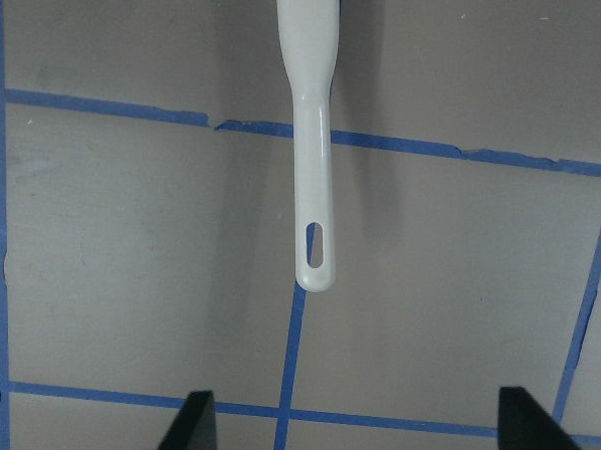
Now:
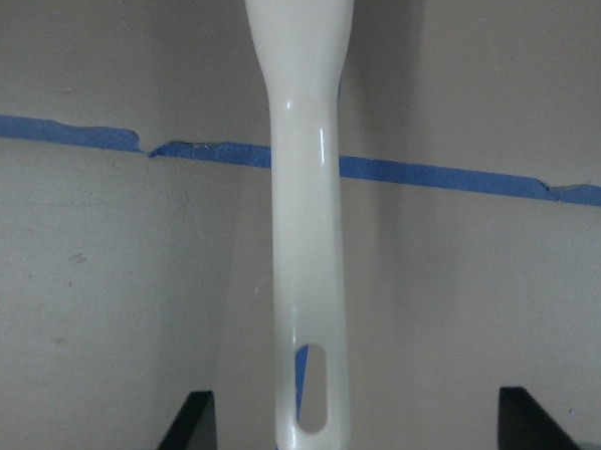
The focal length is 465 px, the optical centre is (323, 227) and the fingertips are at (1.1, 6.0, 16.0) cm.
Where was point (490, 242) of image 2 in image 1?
[425, 186]
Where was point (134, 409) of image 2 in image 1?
[198, 294]
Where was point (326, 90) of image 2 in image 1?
[323, 88]
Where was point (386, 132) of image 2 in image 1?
[359, 114]
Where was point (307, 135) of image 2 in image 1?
[313, 117]
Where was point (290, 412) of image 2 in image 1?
[304, 259]
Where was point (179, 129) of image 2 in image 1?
[233, 112]
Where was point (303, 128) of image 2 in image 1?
[311, 112]
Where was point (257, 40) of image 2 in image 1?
[285, 54]
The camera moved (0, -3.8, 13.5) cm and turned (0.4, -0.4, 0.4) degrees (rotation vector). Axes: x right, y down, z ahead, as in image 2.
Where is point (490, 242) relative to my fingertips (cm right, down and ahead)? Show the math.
Same point in image 1: (425, 186)
Lens distortion: small
Corrected for the turn = (425, 186) rotated by (-0.4, 0.4, -0.4) degrees = (428, 188)
Parallax in x = 428 - 490 = -62 px
Pixels from centre = 428 - 323 = 105 px
Depth = (focal length * move right - pixels from centre * move ahead) / parallax = (465 * 0 - 105 * 13.5) / (-62) = (0 - 1417.5) / (-62) = -1417.5 / (-62) = 22.9 cm
Right of the camera = (x - centre x) * depth / focal length = (490 - 323) * 22.9 / 465 = 8.2 cm
Down from the camera = (y - centre y) * depth / focal length = (242 - 227) * 22.9 / 465 = 0.7 cm
Offset = (right, down, depth) - fingertips = (8.2, 0.7, 22.9) - (1.1, 6.0, 16.0) = (7.1, -5.3, 6.9) cm
Between the fingers? no
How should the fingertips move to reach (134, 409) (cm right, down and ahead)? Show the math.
Same point in image 1: (198, 294)
Lens distortion: small
Corrected for the turn = (198, 294) rotated by (-0.4, 0.4, -0.4) degrees = (202, 298)
Parallax in y = 298 - 409 = -111 px
Pixels from centre = 298 - 227 = 71 px
Depth = (focal length * move down - pixels from centre * move ahead) / parallax = (465 * (-3.8) - 71 * 13.5) / (-111) = (-1767 - 958.5) / (-111) = -2725.5 / (-111) = 24.6 cm
Right of the camera = (x - centre x) * depth / focal length = (134 - 323) * 24.6 / 465 = -10.0 cm
Down from the camera = (y - centre y) * depth / focal length = (409 - 227) * 24.6 / 465 = 9.6 cm
Offset = (right, down, depth) - fingertips = (-10.0, 9.6, 24.6) - (1.1, 6.0, 16.0) = (-11.1, 3.6, 8.6) cm
Between the fingers? no
